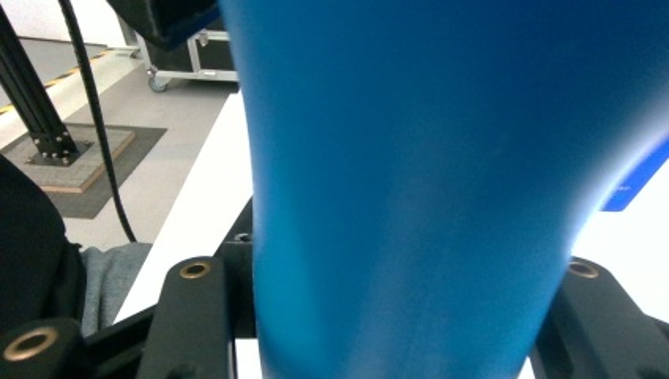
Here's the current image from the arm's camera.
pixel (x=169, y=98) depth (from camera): 2.0 meters
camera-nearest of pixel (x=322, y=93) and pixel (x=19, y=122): pixel (x=322, y=93)
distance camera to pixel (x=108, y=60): 2.4 meters
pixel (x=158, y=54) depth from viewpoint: 2.0 meters
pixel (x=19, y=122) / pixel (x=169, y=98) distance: 0.7 meters
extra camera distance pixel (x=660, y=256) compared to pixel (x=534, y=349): 0.2 meters
